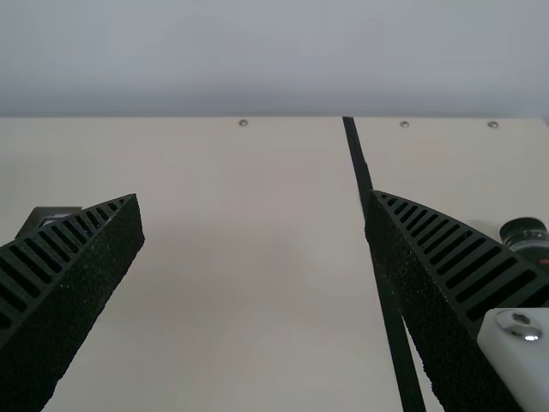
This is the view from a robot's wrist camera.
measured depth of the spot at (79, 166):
472 mm
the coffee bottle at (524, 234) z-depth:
349 mm
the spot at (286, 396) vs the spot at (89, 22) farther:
the spot at (89, 22)
